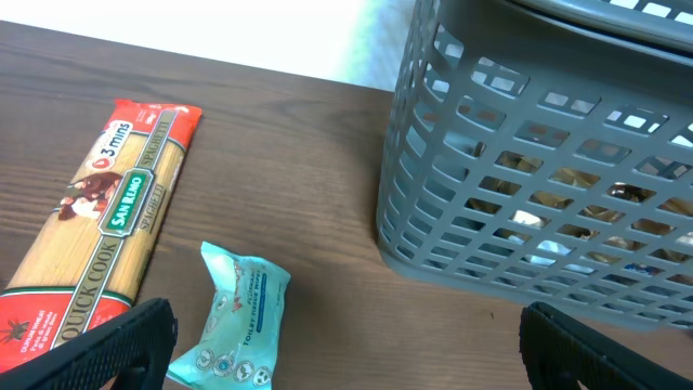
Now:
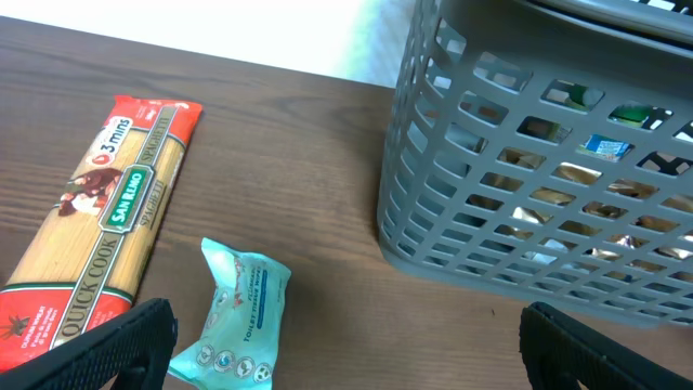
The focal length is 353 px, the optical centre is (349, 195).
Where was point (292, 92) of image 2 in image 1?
[292, 96]
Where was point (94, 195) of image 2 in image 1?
[94, 199]
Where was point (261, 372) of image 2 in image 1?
[260, 375]
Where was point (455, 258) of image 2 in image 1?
[454, 261]
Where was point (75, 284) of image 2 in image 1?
[74, 288]
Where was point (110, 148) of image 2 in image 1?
[111, 152]
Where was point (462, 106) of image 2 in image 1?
[460, 110]
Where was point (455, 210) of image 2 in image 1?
[453, 214]
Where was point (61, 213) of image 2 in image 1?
[61, 217]
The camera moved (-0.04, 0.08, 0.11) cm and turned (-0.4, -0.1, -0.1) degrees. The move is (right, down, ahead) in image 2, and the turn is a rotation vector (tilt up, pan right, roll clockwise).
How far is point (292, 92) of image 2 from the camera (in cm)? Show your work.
In image 1: (292, 96)
Lens distortion: small
With the camera's turn undone = (292, 96) rotated by (0.4, 0.1, 0.1) degrees = (293, 93)
Parallax in x = 293 - 292 = 1 px, too small to triangulate
Depth by eye ≈ 52.3 cm
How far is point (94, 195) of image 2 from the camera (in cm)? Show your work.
In image 1: (94, 199)
Lens distortion: small
With the camera's turn undone = (94, 199) rotated by (0.4, 0.1, 0.1) degrees = (95, 196)
Parallax in x = 95 - 94 = 1 px, too small to triangulate
Depth by eye ≈ 30.8 cm
